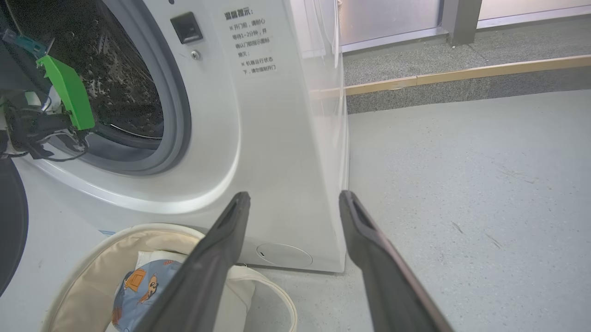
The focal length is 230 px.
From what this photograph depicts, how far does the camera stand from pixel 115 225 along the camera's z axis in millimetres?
467

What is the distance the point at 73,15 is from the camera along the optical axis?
42.5cm

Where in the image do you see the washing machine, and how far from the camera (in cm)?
[277, 139], 22.4 cm

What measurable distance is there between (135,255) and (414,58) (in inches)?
38.28

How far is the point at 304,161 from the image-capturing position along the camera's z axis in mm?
239

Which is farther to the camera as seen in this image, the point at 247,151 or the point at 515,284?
the point at 515,284

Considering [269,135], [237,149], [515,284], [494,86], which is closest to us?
[269,135]

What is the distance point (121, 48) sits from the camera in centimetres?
52.1

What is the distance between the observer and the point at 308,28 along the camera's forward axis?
190 mm

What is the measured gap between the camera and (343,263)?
0.414m

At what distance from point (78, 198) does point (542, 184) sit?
948mm

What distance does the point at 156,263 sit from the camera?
1.328ft

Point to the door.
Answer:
(9,222)

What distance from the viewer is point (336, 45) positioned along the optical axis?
16.33 inches

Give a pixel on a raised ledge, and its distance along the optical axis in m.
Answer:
(461, 73), 0.677 m

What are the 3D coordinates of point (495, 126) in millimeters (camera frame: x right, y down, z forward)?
(566, -105, 620)

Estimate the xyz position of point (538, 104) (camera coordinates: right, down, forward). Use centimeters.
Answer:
(72.0, -17.2, 63.4)

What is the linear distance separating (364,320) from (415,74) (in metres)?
0.702

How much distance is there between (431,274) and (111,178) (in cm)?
59.3

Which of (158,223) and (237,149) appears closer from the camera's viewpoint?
(237,149)
